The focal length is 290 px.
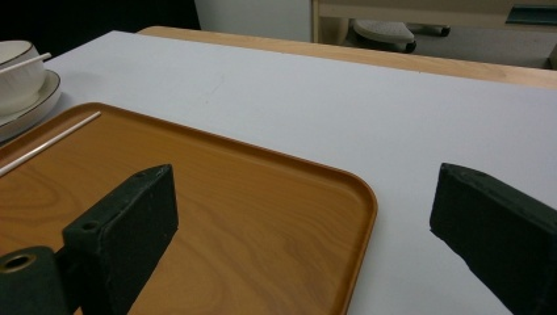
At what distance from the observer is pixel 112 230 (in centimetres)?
6.1

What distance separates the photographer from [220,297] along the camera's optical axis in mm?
182

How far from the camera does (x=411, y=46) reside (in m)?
1.63

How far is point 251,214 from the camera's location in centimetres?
22.7

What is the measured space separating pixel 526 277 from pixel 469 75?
0.39m

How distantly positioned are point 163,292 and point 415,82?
0.35m

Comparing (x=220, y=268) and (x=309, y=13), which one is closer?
(x=220, y=268)

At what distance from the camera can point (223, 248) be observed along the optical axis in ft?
0.68

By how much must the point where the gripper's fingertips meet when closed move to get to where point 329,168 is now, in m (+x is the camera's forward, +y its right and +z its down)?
(0.131, 0.035, 0.003)

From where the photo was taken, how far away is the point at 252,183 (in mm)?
252

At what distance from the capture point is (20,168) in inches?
11.49

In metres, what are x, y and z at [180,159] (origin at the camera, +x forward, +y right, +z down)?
(0.282, -0.096, 0.002)

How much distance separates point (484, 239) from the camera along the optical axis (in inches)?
2.99

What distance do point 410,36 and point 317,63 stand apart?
4.793ft

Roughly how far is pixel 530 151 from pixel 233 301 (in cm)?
28.2

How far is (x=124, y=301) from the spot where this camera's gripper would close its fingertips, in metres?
0.07

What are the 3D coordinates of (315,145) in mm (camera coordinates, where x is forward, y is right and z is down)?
(284, 38, -12)

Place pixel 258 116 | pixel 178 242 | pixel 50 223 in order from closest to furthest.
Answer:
pixel 178 242 → pixel 50 223 → pixel 258 116

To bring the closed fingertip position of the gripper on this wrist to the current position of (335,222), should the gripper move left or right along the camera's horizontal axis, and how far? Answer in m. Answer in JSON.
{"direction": "right", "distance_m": 0.035}

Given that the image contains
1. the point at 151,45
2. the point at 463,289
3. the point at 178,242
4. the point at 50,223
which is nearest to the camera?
the point at 463,289

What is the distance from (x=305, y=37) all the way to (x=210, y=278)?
1415mm

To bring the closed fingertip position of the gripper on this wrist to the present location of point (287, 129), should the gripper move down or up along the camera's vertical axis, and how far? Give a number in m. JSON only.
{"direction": "up", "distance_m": 0.036}

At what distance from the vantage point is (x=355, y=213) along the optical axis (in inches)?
8.65

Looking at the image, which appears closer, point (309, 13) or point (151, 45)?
point (151, 45)

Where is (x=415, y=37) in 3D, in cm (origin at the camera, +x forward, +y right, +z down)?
(171.5, 83.2, -72.5)

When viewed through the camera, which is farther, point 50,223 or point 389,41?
point 389,41

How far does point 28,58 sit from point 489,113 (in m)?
0.53
